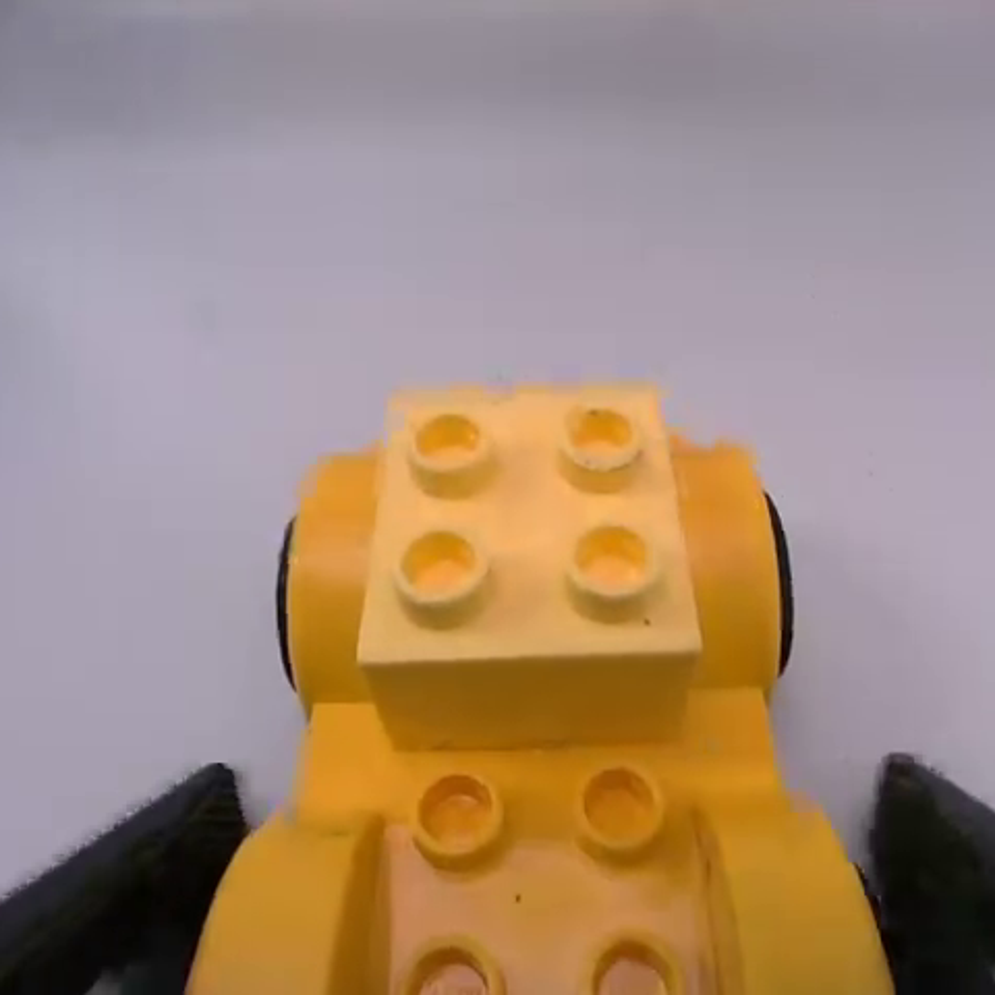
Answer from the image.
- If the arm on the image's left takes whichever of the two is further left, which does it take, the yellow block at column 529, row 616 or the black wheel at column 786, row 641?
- The yellow block
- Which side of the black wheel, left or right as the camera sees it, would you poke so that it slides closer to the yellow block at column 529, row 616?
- Right
